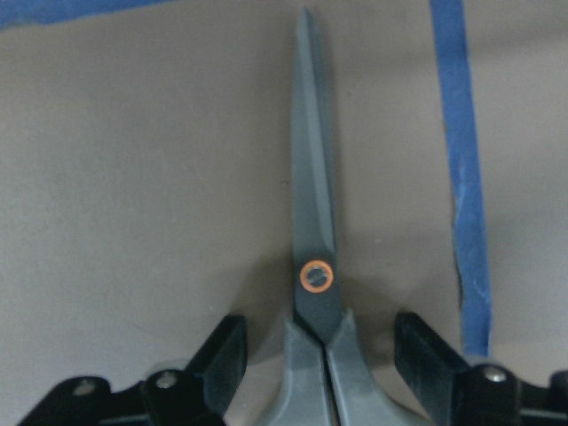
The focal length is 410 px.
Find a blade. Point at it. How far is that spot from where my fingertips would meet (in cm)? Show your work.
Where the fingertips would meet: at (318, 361), depth ≈ 16.0 cm
Blade: at (318, 310), depth ≈ 14.0 cm
Ahead = object depth − fingertip depth = 14.0 − 16.0 = -2.0 cm
Right of the fingertips ≈ -0.2 cm
Down from the fingertips ≈ -2.5 cm
Total distance = √(ahead² + right² + down²) = √((-2.0)² + (-0.2)² + (-2.5)²) = 3.2 cm
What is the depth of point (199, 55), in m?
0.13
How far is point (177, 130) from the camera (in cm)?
13.4
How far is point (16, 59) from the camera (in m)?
0.13
